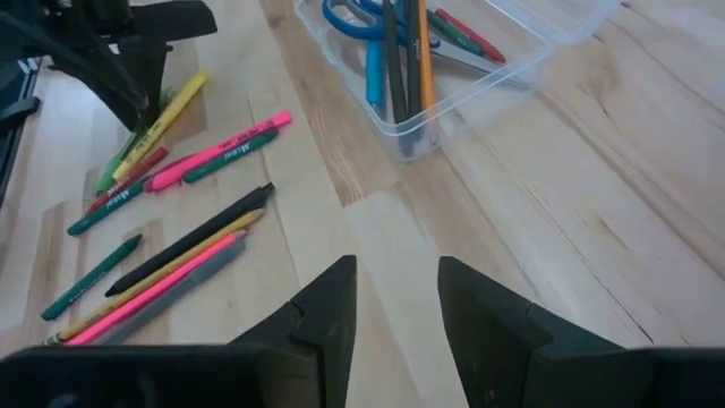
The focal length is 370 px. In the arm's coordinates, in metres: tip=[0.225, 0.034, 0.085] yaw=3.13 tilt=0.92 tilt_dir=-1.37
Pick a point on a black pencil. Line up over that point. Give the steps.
Black pencil: at (187, 240)
Where the gripper would land: (435, 339)
Gap right in the image ≈ -0.172 m
Gap up in the image ≈ 0.076 m
Image right, in the arm's axes = (cos(yaw), sin(yaw)) = (cos(3.13), sin(3.13)) = (-1.000, 0.012)
Image up, in the arm's axes = (-sin(yaw), cos(yaw)) = (-0.012, -1.000)
Move = gap right × image right + gap up × image up = -0.172 × (-1.000, 0.012) + 0.076 × (-0.012, -1.000) = (0.171, -0.078) m
New position = tip + move = (0.225, 0.034) + (0.171, -0.078) = (0.396, -0.044) m
Length of the move = √(0.171² + (-0.078)²) = 0.188 m
Already lined up (within 0.02 m)? 0.188 ≥ 0.02, so no
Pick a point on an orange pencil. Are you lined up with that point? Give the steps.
Orange pencil: at (425, 51)
Where the gripper would land: (435, 339)
Gap right in the image ≈ 0.015 m (measured parallel to the ground, though from here the point appears left of the landing spot)
Gap up in the image ≈ 0.204 m
Image right, in the arm's axes = (cos(yaw), sin(yaw)) = (cos(3.13), sin(3.13)) = (-1.000, 0.012)
Image up, in the arm's axes = (-sin(yaw), cos(yaw)) = (-0.012, -1.000)
Move = gap right × image right + gap up × image up = 0.015 × (-1.000, 0.012) + 0.204 × (-0.012, -1.000) = (-0.017, -0.204) m
New position = tip + move = (0.225, 0.034) + (-0.017, -0.204) = (0.208, -0.170) m
Length of the move = √((-0.017)² + (-0.204)²) = 0.205 m
Lined up (within 0.02 m)? 0.205 ≥ 0.02, so no
